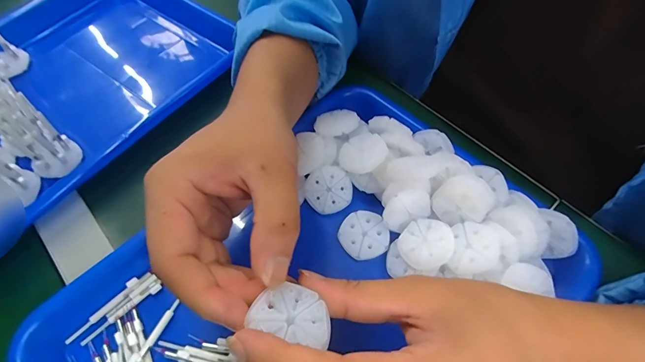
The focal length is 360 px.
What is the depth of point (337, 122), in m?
0.31
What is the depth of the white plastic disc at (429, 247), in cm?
25.6
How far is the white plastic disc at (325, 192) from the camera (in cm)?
29.4
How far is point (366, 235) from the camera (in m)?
0.28
